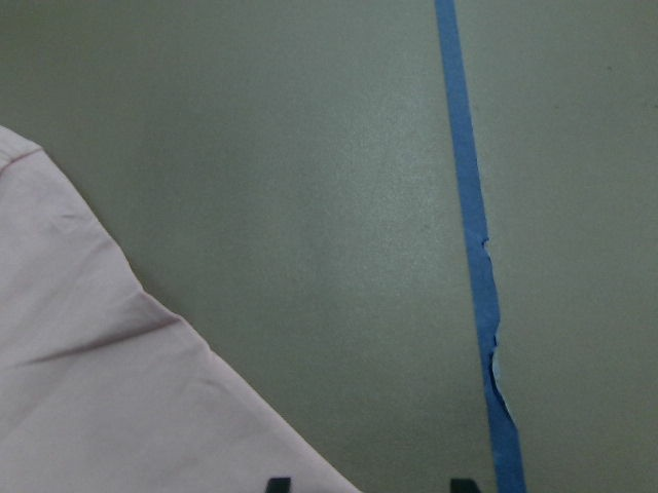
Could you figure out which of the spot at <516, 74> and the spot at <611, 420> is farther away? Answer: The spot at <516, 74>.
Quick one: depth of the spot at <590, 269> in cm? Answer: 19.1 cm.
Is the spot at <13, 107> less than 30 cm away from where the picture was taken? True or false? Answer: True.
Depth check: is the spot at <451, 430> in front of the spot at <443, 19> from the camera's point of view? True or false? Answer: True.
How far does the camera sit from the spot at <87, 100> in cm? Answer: 22.4 cm.
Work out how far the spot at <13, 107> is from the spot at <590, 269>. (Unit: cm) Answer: 26.6 cm.
